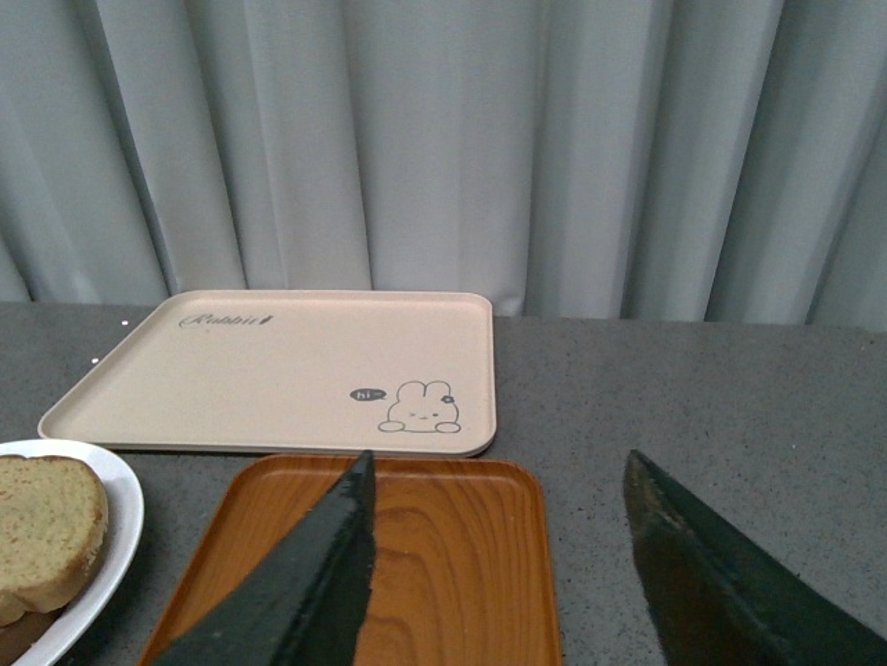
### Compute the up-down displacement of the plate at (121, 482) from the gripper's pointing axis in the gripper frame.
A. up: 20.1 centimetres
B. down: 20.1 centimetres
B. down: 20.1 centimetres

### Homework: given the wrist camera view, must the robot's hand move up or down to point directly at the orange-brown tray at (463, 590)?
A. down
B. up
A. down

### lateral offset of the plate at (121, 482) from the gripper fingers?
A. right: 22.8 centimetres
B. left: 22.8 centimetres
B. left: 22.8 centimetres

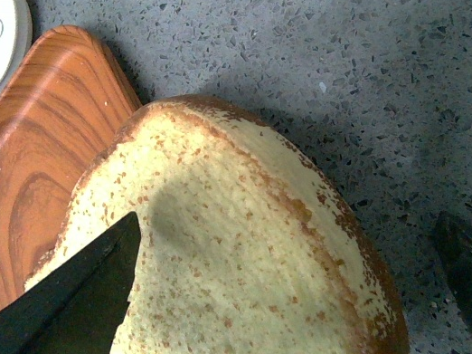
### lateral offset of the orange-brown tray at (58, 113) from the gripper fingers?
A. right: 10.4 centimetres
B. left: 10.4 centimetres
B. left: 10.4 centimetres

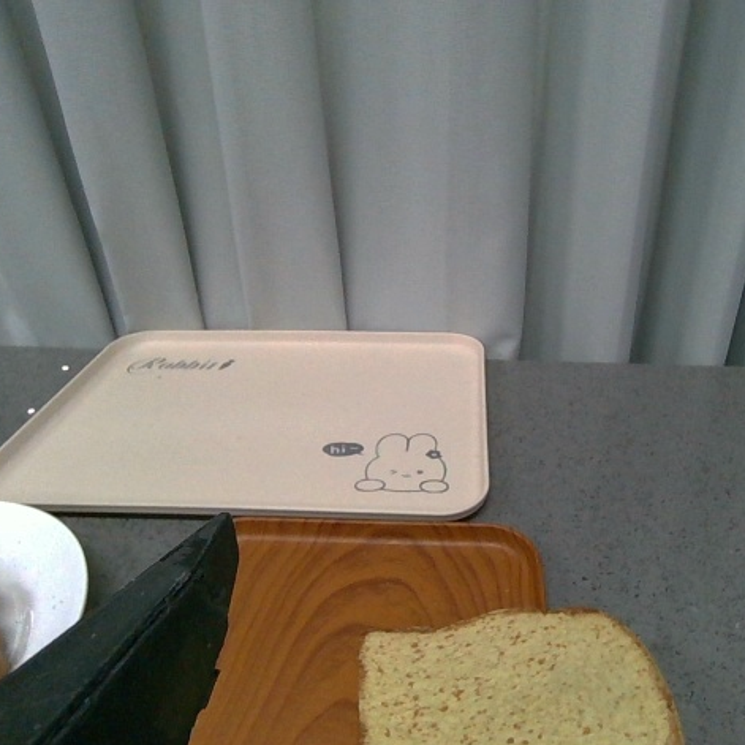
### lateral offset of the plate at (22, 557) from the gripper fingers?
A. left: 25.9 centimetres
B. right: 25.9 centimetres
A. left: 25.9 centimetres

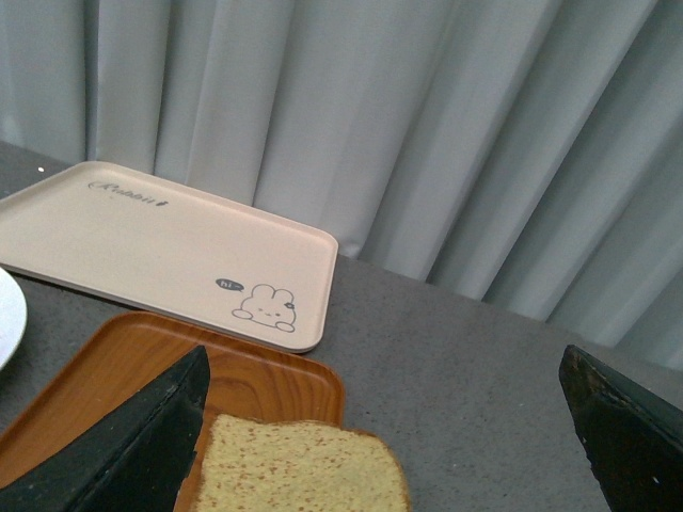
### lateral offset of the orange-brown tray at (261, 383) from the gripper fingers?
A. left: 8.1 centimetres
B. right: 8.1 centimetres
A. left: 8.1 centimetres

